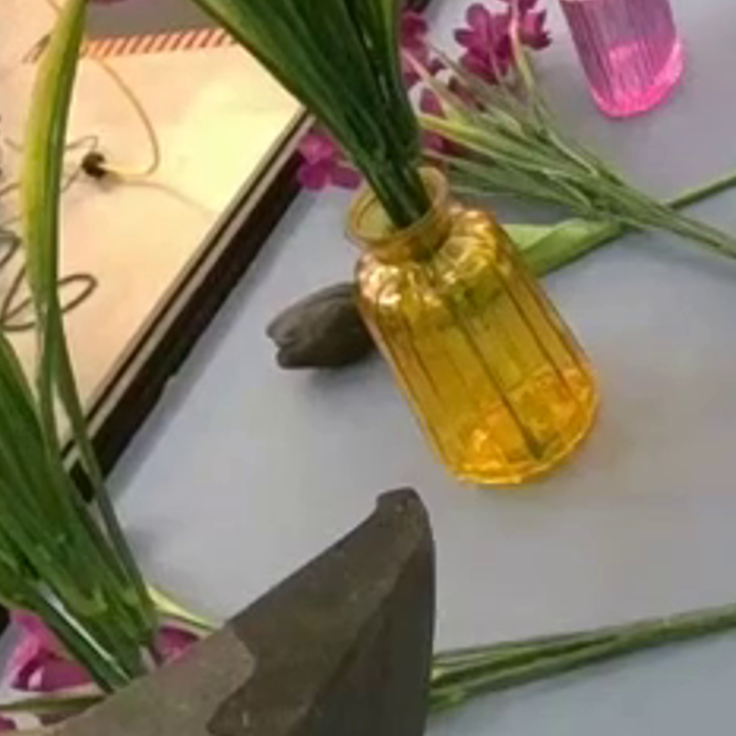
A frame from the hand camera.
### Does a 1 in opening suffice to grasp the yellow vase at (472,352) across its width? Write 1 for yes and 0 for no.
0

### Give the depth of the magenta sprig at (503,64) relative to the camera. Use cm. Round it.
Depth: 52 cm.

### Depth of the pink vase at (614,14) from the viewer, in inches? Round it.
Approximately 18 in.

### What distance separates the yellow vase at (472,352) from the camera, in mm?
332 mm or so.

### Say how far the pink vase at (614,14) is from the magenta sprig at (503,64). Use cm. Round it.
About 8 cm apart.

